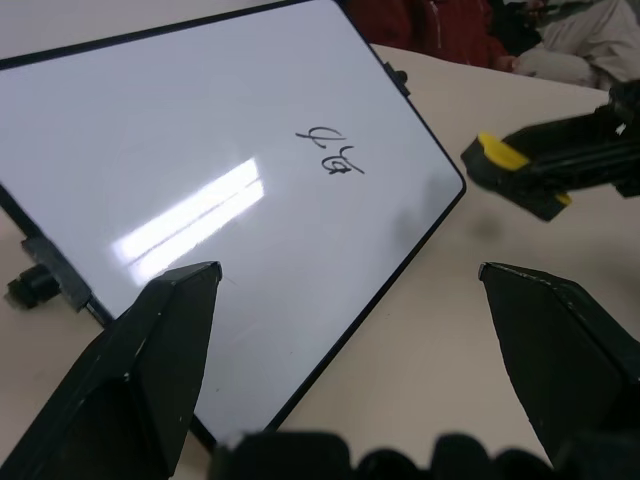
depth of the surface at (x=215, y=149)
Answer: That's 21.4 centimetres.
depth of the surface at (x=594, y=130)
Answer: That's 23.3 centimetres.
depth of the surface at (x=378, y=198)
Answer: That's 27.6 centimetres.
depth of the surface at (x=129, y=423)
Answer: That's 6.2 centimetres.
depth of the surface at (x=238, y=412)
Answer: That's 17.6 centimetres.
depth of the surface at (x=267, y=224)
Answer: That's 21.7 centimetres.
